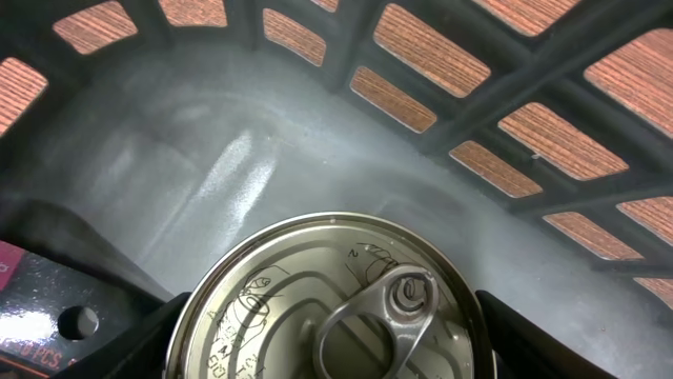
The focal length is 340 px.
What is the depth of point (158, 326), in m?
0.074
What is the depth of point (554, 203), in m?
0.093
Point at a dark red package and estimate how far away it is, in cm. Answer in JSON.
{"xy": [43, 315], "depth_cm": 9.4}
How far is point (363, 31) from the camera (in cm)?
7.7
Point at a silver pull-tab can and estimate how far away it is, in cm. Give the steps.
Location: (314, 295)
Opposite edges: (191, 295), (473, 295)
Span in pixels = 473 - 191 = 282 px
Physical span ≈ 6.8 cm
Distance = focal length × physical span / span in pixels = 340 × 6.8 / 282 = 8.2 cm
